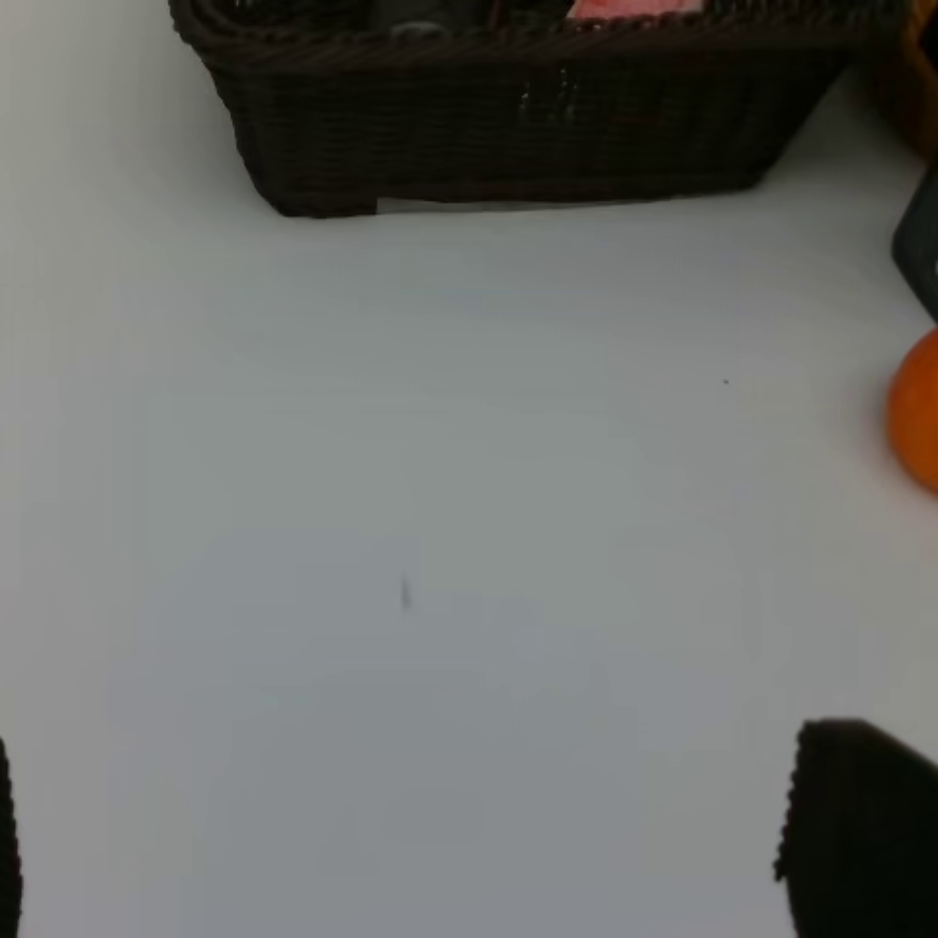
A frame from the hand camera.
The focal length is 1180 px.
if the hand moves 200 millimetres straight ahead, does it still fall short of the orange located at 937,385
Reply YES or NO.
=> YES.
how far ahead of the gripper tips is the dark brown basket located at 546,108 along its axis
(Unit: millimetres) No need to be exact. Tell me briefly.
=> 412 millimetres ahead.
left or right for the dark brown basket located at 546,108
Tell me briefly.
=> From what I can see, right.
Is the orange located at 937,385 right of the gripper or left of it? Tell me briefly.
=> Right, I think.
